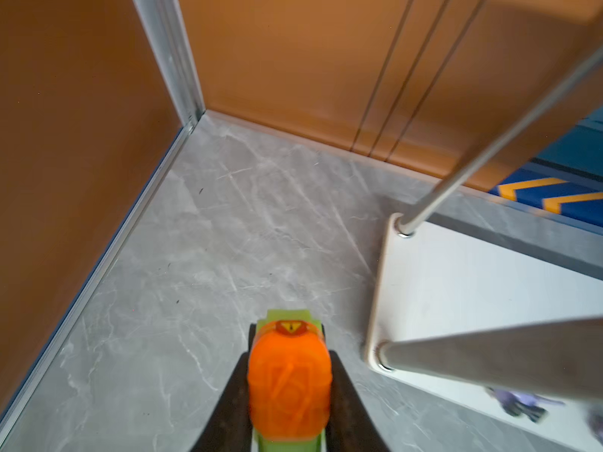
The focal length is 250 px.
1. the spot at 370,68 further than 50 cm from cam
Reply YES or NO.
NO.
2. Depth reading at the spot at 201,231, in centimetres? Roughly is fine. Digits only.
40
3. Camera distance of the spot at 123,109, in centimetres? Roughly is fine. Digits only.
36
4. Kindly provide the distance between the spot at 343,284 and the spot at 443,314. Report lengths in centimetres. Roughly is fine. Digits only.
13
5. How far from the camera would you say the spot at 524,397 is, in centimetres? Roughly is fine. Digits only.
26
